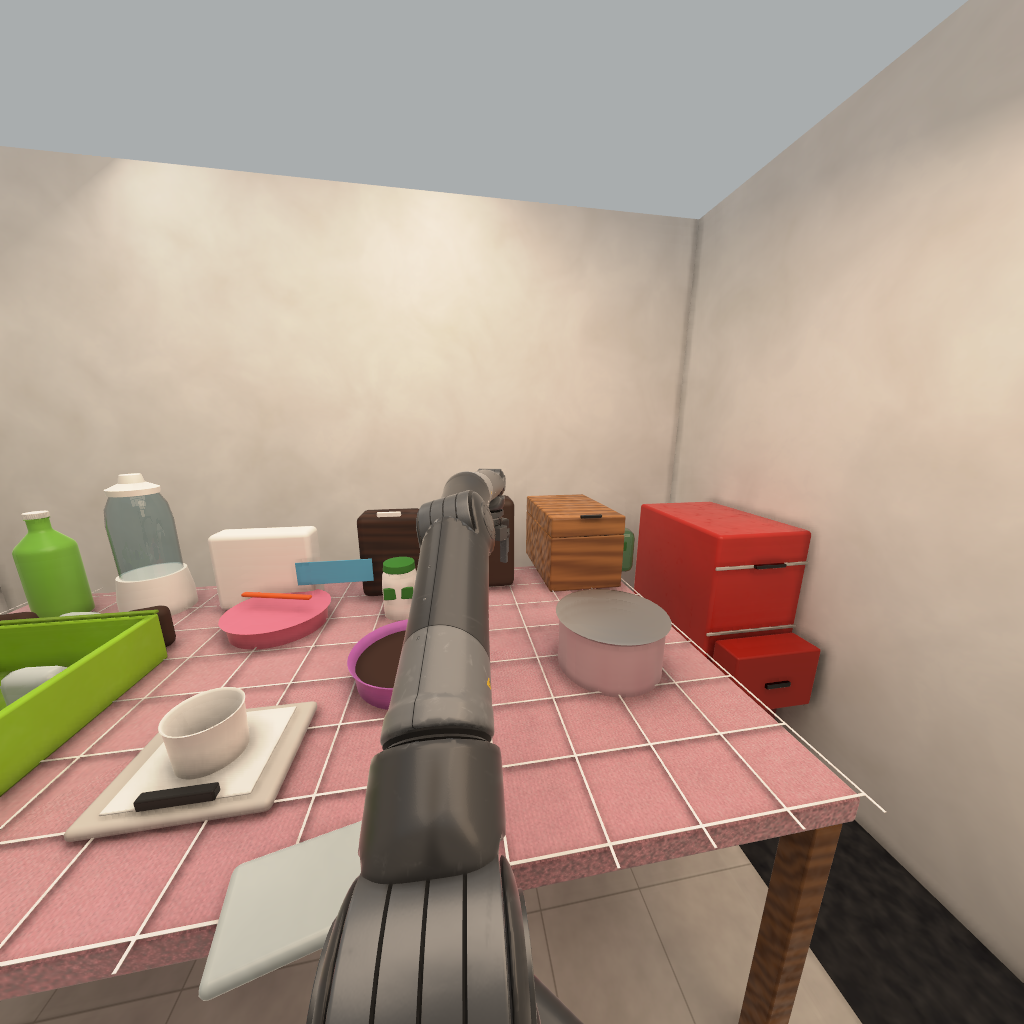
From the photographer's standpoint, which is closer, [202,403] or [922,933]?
[922,933]

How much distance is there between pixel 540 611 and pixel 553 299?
1.598 metres

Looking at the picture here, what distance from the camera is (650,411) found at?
214.1 cm

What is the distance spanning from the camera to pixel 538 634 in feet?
3.560

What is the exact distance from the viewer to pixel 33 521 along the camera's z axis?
1099 mm

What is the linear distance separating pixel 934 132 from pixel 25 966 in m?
2.403

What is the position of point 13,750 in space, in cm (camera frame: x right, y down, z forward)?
(-84.9, 40.6, 62.6)

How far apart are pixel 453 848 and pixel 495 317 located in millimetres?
2046

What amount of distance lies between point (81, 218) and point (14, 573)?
166.2 cm

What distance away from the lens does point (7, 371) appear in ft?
5.262

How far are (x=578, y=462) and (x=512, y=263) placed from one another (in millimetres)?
1073

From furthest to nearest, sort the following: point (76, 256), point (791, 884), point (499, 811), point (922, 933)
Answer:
point (76, 256) > point (922, 933) > point (791, 884) > point (499, 811)

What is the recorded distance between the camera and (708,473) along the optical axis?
1.943 meters

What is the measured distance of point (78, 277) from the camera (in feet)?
5.157

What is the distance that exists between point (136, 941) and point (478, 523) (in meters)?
0.647

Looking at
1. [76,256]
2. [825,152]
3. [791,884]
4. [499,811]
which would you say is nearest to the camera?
[499,811]

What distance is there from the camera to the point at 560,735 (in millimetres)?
733

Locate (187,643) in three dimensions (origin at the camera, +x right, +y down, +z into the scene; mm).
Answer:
(-914, 371, 1036)

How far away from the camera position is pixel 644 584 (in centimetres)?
187.5

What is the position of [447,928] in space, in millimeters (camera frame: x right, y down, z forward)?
(-37, 241, 212)

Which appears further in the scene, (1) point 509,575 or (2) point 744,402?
(2) point 744,402

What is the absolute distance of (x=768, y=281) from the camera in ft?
5.065

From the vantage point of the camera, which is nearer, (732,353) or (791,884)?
(791,884)
